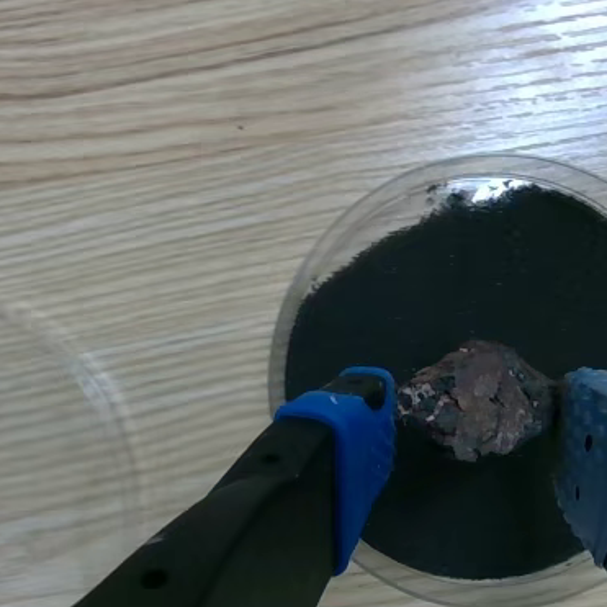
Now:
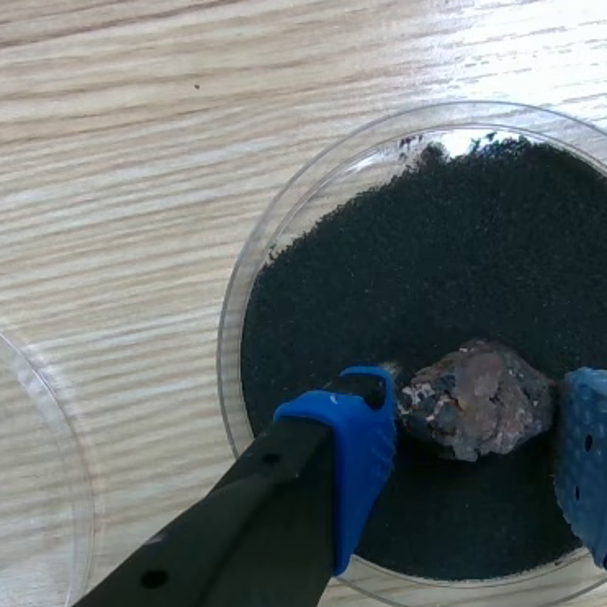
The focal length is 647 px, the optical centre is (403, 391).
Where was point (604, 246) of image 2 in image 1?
[597, 266]
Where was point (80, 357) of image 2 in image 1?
[131, 364]
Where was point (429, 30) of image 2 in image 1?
[443, 80]
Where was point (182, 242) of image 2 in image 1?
[224, 262]
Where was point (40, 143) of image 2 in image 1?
[101, 175]
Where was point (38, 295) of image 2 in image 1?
[95, 308]
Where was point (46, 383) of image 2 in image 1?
[99, 387]
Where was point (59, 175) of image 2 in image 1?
[117, 204]
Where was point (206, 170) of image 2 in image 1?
[247, 200]
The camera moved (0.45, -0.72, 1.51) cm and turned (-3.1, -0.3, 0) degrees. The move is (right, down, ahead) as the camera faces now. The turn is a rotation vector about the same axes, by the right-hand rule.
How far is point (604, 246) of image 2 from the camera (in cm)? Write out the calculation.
Same point in image 1: (597, 266)
Lens distortion: small
With the camera's turn undone = (597, 266) rotated by (3.1, 0.3, 0) degrees = (603, 229)
Parallax in y = 229 - 246 = -17 px
Pixels from centre = 229 - 391 = -162 px
Depth = (focal length * move down - pixels from centre * move ahead) / parallax = (647 * (-0.72) - (-162) * 1.51) / (-17) = (-465.84 - (-244.62)) / (-17) = -221.22 / (-17) = 13.0 cm
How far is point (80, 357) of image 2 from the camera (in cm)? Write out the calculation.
Same point in image 1: (131, 364)
Lens distortion: small
With the camera's turn undone = (131, 364) rotated by (3.1, 0.3, 0) degrees = (134, 329)
Parallax in x = 134 - 80 = 54 px
Pixels from centre = 134 - 403 = -269 px
Depth = (focal length * move right - pixels from centre * move ahead) / parallax = (647 * 0.45 - (-269) * 1.51) / 54 = (291.15 - (-406.19)) / 54 = 697.34 / 54 = 12.9 cm
